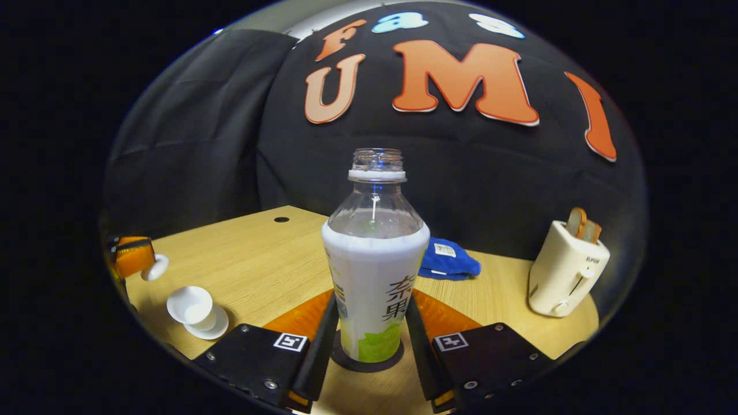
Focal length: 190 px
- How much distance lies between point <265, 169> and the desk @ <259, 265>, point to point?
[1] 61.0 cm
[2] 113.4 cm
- 1
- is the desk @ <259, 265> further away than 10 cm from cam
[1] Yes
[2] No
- 1
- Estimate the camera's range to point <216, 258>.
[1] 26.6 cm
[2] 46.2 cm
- 1
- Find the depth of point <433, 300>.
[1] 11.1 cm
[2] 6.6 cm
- 1
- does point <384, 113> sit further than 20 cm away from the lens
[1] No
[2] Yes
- 2
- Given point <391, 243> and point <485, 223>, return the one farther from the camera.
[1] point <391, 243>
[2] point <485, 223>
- 2
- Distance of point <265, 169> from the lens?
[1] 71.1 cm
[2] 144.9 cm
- 1
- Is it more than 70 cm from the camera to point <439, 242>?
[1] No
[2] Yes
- 1
